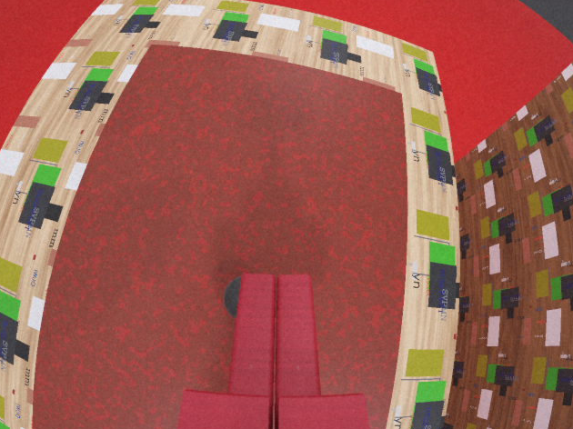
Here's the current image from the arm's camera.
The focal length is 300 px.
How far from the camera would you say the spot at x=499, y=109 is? It's roughly 1.520 meters from the lens.
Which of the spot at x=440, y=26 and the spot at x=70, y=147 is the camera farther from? The spot at x=440, y=26 is the farther one.
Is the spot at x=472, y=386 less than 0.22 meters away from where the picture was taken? No
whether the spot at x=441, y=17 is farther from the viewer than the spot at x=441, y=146 Yes
